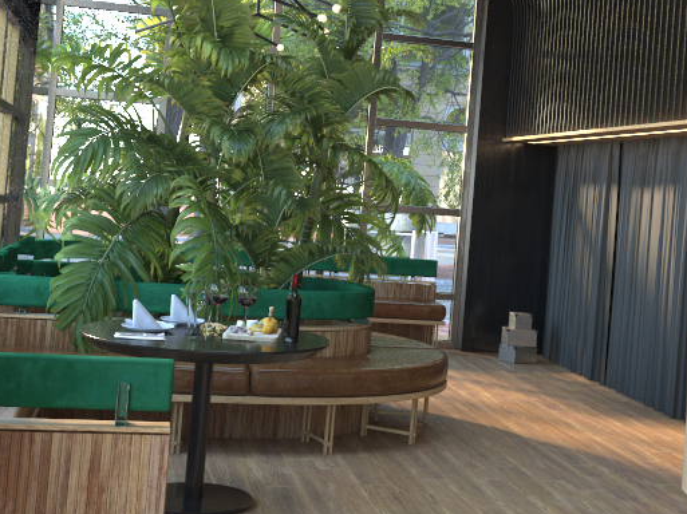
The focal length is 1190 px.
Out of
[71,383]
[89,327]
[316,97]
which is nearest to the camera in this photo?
[71,383]

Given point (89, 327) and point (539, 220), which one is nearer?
point (89, 327)

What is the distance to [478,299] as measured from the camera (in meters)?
11.3

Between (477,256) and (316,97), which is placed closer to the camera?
(316,97)

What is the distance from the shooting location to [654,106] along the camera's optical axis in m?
8.00

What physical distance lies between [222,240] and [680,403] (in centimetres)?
365

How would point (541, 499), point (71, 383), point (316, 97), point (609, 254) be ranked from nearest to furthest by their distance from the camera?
point (71, 383) < point (541, 499) < point (316, 97) < point (609, 254)

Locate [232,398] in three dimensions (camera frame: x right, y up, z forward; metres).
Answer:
(-0.57, -0.73, 6.37)

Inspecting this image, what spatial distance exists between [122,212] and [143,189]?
1.02 ft

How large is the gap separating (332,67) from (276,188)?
1.09 meters

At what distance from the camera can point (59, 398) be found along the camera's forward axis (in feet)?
12.8

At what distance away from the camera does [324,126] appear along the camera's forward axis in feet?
24.5

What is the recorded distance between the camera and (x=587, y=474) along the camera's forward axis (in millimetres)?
6491

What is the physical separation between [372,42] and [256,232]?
4522 mm

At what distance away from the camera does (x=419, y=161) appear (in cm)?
1140

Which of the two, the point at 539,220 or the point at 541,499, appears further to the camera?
the point at 539,220

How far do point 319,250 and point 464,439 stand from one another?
1.44 m

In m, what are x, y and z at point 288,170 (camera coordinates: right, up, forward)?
(-0.33, 0.53, 7.34)

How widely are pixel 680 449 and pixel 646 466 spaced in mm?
666

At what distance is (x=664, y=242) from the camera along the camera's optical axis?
8.70 m

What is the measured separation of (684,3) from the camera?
756 centimetres

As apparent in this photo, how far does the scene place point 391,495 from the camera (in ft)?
19.0

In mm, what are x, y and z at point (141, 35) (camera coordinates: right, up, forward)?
(-1838, 2024, 10904)
